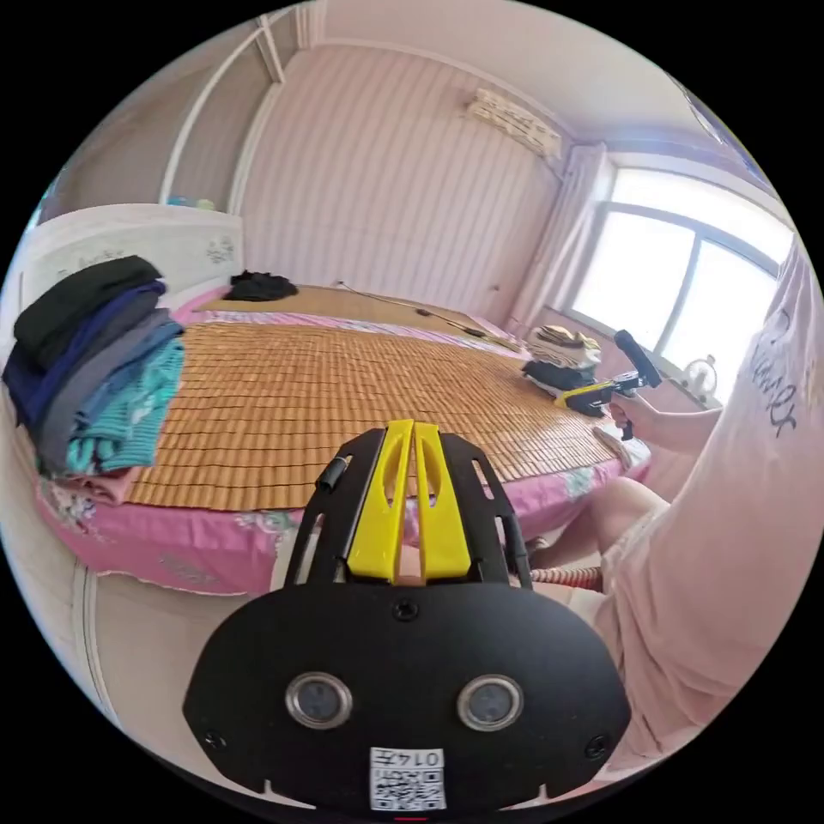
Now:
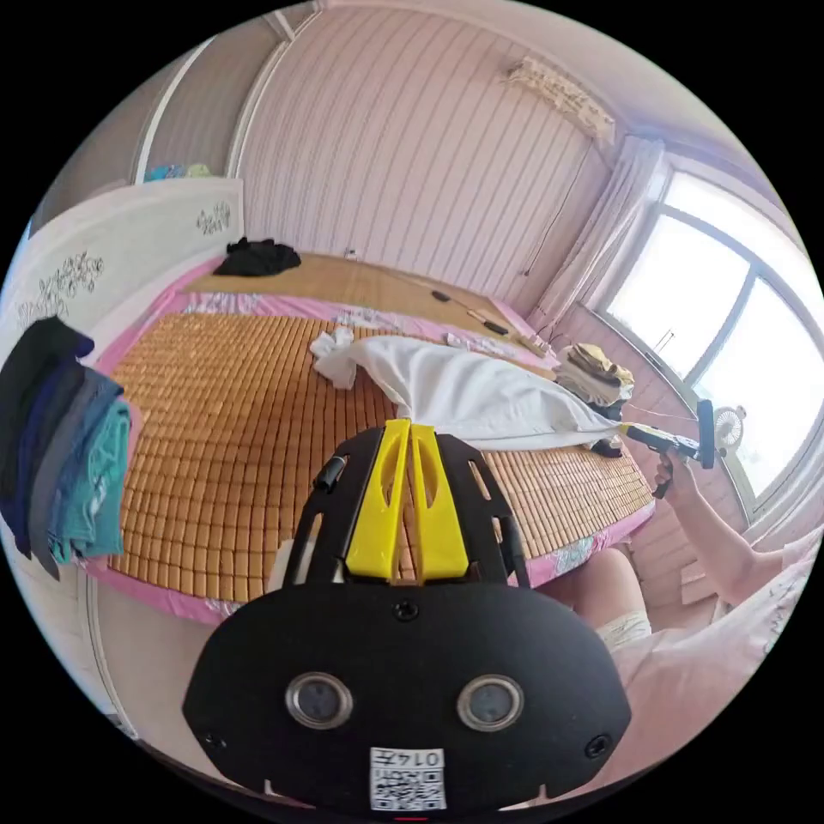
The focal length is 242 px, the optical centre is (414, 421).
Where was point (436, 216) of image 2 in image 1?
[412, 245]
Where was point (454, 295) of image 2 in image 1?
[435, 312]
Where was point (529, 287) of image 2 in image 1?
[500, 300]
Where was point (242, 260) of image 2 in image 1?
[247, 288]
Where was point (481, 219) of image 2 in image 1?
[451, 243]
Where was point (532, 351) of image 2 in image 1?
[509, 348]
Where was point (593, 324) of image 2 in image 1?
[561, 320]
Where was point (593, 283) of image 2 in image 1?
[557, 286]
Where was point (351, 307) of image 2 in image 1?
[350, 320]
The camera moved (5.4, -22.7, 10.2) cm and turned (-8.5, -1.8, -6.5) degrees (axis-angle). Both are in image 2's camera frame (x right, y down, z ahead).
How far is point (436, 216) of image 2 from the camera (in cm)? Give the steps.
Match in image 1: (412, 245)
Lens distortion: too large to triangulate
Estimated depth ≈ 150.4 cm
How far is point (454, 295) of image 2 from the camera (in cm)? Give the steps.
Match in image 1: (435, 312)
Lens distortion: too large to triangulate
Estimated depth ≈ 171.1 cm
